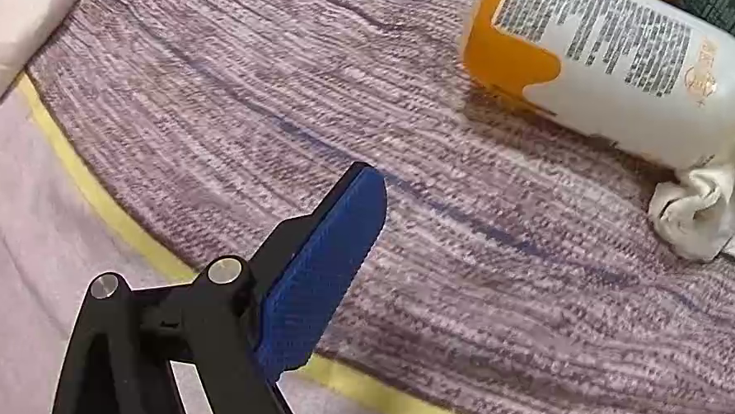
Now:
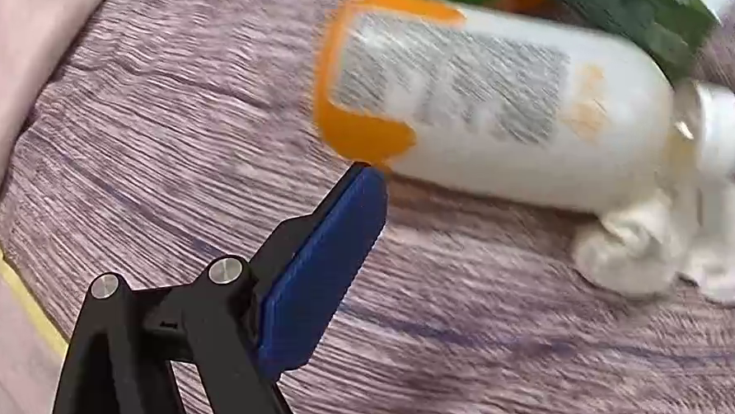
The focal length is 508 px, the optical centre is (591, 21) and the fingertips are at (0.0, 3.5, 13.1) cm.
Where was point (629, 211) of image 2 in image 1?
[709, 171]
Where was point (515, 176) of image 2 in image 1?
[627, 121]
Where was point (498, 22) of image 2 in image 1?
out of view
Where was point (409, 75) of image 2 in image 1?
[567, 16]
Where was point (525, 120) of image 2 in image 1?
[651, 72]
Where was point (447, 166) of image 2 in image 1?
[574, 101]
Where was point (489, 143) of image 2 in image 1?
[620, 85]
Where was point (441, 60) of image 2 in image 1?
[594, 10]
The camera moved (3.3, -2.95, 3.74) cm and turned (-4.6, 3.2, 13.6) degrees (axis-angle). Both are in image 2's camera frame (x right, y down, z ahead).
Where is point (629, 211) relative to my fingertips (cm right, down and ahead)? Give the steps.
Same point in image 1: (709, 171)
Lens distortion: small
With the camera's turn undone = (709, 171) rotated by (4.6, -3.2, -13.6) degrees = (704, 99)
Shift in y = 99 − 211 = -112 px
Pixels from centre = 99 − 21 = 78 px
Depth = (focal length × move down − pixels from centre × move ahead) ÷ shift = (508 × (-2.95) − 78 × 3.74) ÷ (-112) = (-1498.6 − 291.72) ÷ (-112) = -1790.32 ÷ (-112) = 16.0 cm
Right of the camera ≈ 1.3 cm
Down from the camera ≈ 6.3 cm
Offset = (right, down, depth) − fingertips = (1.3, 6.3, 16.0) − (0.0, 3.5, 13.1) = (1.3, 2.8, 2.9) cm
Is that point where the fingertips would close? no
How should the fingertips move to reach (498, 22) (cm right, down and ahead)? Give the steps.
Same point in image 1: out of view, so can't triangulate
Depth by eye ≈ 15.6 cm
Right of the camera = (x − centre x) × depth ÷ focal length = (498 − 591) × 15.6 ÷ 508 = -2.9 cm
Down from the camera = (y − centre y) × depth ÷ focal length = (22 − 21) × 15.6 ÷ 508 = 0.0 cm
Offset = (right, down, depth) − fingertips = (-2.9, 0.0, 15.6) − (0.0, 3.5, 13.1) = (-2.9, -3.5, 2.5) cm
Is that point where the fingertips would close? no
